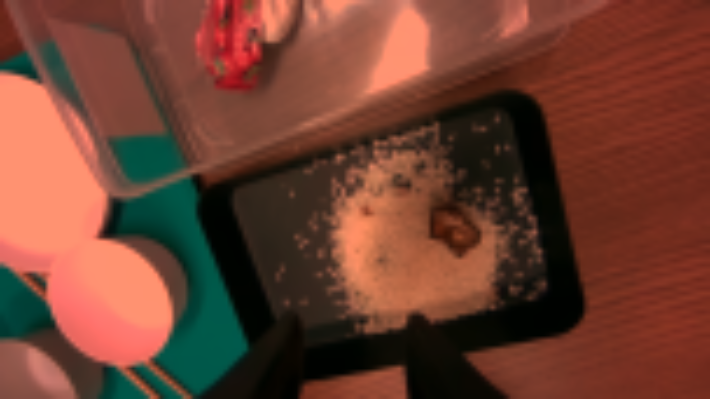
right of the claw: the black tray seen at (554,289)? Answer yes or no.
yes
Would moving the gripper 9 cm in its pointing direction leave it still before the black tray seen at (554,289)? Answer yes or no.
yes
